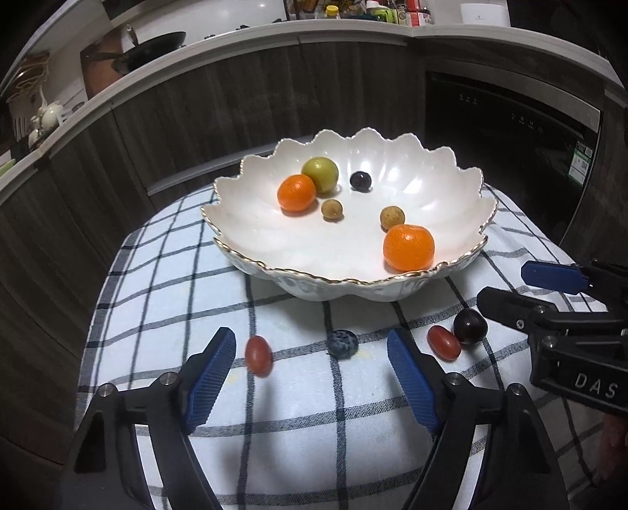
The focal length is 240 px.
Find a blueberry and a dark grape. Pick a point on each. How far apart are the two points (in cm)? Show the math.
Blueberry: pixel (342, 343), depth ≈ 15.5 cm
Dark grape: pixel (470, 326), depth ≈ 13.8 cm
Difference across the image ≈ 9.0 cm
Depth difference = 15.5 - 13.8 = 1.7 cm
Distance = √(difference across the image² + depth difference²) = √(9.0² + 1.7²) = 9.2 cm
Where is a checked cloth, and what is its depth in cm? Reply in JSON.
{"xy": [298, 424], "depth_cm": 13.1}
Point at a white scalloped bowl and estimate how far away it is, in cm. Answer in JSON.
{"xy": [463, 200], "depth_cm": 20.4}
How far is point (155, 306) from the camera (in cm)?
21.1
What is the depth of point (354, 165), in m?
0.312
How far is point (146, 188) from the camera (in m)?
0.636
